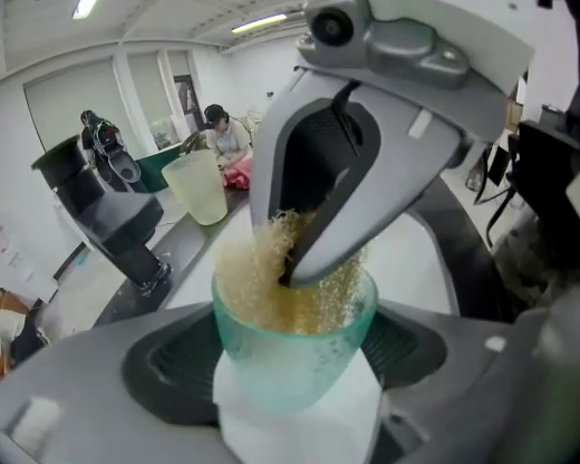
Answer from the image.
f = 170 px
Q1. Hey, which is nearer the camera, point (288, 247) or point (156, 146)?
A1. point (288, 247)

Q2. Hey, which is nearer the camera, point (380, 96) or point (222, 161)?
A2. point (380, 96)

Q3. Hey, which is nearer the camera, point (192, 214) or point (148, 136)?
A3. point (192, 214)

Q4. How far into the scene is point (204, 81), counting from the camera? I need it in metres.
A4. 2.91

Q5. Measure the straight-line distance from point (288, 247) to point (148, 136). I need it in metres.
A5. 3.75

